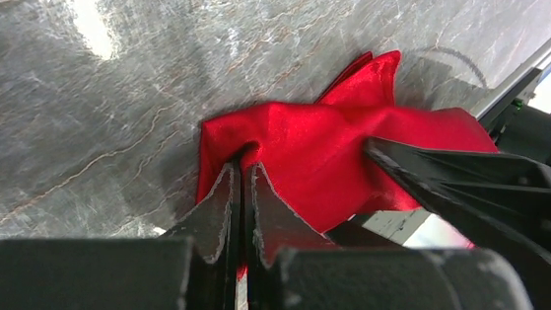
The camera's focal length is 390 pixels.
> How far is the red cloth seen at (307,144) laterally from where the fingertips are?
1 inch to the right.
